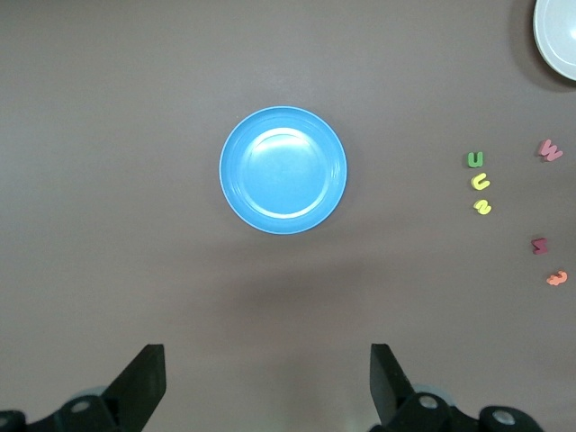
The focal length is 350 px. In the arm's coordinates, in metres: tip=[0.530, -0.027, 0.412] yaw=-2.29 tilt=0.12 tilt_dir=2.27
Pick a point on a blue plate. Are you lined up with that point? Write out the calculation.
Blue plate: pixel (283, 159)
Where the gripper would land: (289, 205)
Gap right in the picture ~ -0.007 m
Gap up in the picture ~ 0.073 m
Picture right, in the arm's axes = (cos(yaw), sin(yaw)) = (cos(-2.29), sin(-2.29)) = (-0.659, -0.752)
Picture up, in the arm's axes = (-sin(yaw), cos(yaw)) = (0.752, -0.659)
Move = gap right * picture right + gap up * picture up = -0.007 * (-0.659, -0.752) + 0.073 * (0.752, -0.659) = (0.060, -0.043) m
Target = tip + move = (0.530, -0.027) + (0.060, -0.043) = (0.590, -0.070) m
Distance to move = sqrt(0.060**2 + (-0.043)**2) = 0.074 m
Lined up (within 0.02 m)? 0.074 >= 0.02, so no
